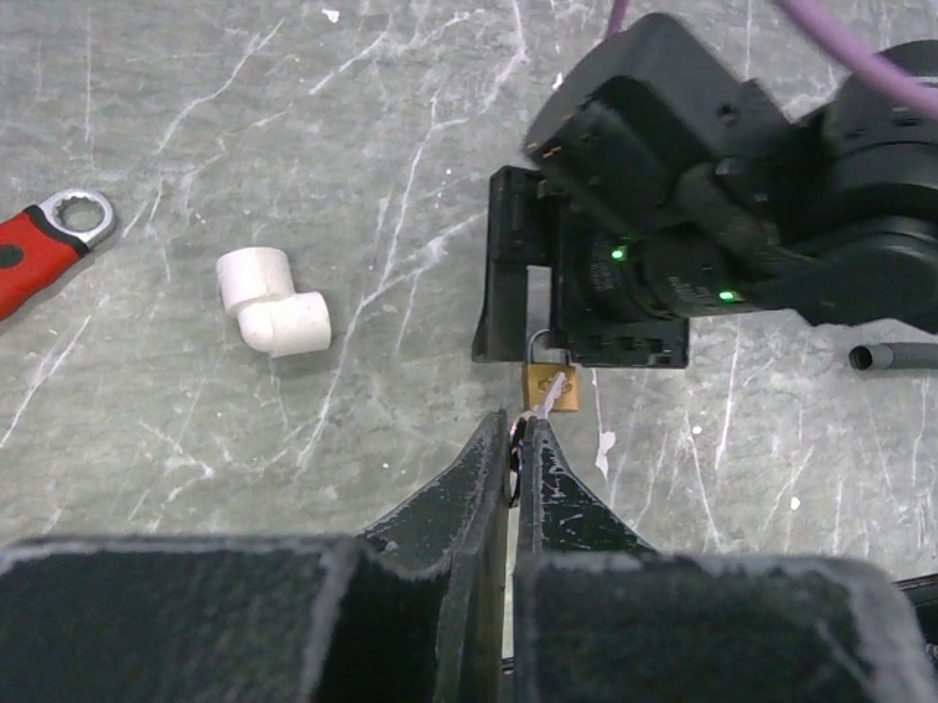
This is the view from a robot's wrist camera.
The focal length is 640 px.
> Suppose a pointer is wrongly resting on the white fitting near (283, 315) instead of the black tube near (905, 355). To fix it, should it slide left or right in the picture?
right
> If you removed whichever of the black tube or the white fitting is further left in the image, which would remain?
the black tube
